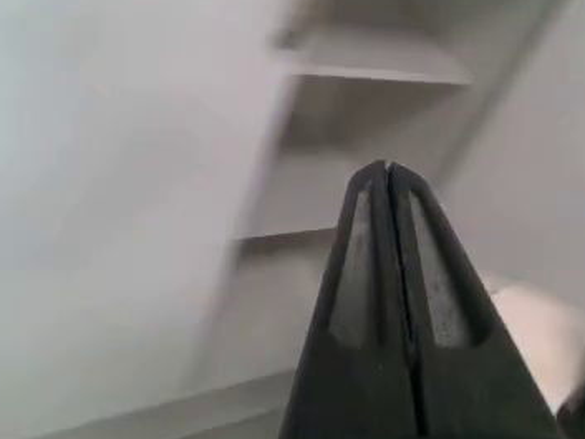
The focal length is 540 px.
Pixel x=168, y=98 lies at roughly 15in from the camera.
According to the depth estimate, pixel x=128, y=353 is 22in from the camera.
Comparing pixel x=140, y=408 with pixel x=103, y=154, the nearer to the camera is pixel x=103, y=154.
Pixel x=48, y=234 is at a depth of 16in.
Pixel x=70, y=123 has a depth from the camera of 14in.
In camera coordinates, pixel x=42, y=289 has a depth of 17in.
